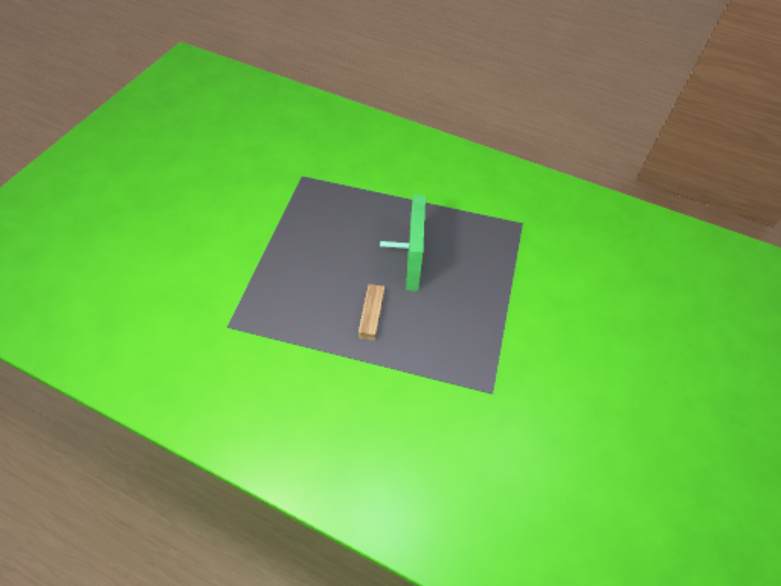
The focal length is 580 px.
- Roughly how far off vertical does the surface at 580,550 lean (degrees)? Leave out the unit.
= 90
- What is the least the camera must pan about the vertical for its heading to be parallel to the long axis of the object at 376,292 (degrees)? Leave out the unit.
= 6
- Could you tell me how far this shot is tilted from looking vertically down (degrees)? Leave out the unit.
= 34
